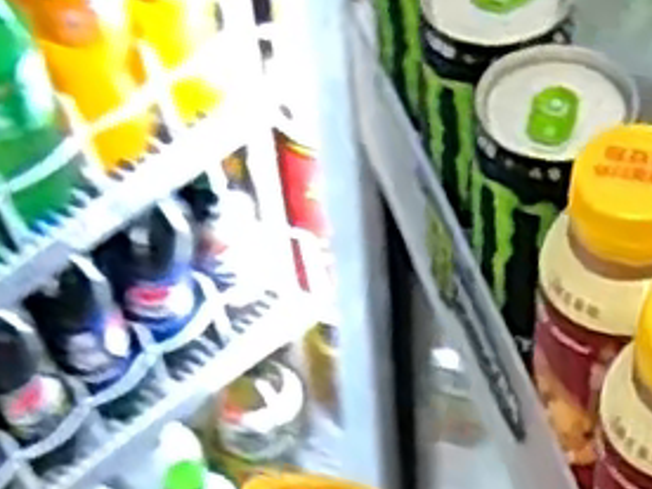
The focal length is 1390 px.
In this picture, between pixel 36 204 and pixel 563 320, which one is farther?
pixel 36 204

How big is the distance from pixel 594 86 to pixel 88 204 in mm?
626

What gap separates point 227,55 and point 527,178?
0.657m

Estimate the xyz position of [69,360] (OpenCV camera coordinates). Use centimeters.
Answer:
(-20.9, 9.5, 114.6)

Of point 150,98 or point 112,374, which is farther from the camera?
point 112,374

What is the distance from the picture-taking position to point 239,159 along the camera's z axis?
118.7 cm

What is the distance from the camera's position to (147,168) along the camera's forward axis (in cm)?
107.2

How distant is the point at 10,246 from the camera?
1007 mm

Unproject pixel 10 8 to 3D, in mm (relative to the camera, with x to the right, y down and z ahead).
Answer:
(-201, -150, 918)

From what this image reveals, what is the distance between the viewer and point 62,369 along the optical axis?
1146 mm

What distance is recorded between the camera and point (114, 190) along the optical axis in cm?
105.5

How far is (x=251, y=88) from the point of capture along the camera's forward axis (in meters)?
1.149

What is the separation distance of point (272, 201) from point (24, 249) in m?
0.316

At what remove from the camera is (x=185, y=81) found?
1061mm

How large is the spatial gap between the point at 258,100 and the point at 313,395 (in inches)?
16.83

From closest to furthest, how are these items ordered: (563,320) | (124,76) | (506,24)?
(563,320) < (506,24) < (124,76)

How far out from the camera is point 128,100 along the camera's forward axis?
1.029 meters

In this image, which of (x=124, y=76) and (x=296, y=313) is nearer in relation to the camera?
(x=124, y=76)

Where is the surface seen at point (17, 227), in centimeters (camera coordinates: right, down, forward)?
(-21.9, -1.1, 100.8)

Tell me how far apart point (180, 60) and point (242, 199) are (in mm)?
194

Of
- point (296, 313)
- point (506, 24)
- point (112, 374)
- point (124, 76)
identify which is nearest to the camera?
point (506, 24)

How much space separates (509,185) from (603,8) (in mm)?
980

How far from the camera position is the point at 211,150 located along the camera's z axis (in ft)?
3.710
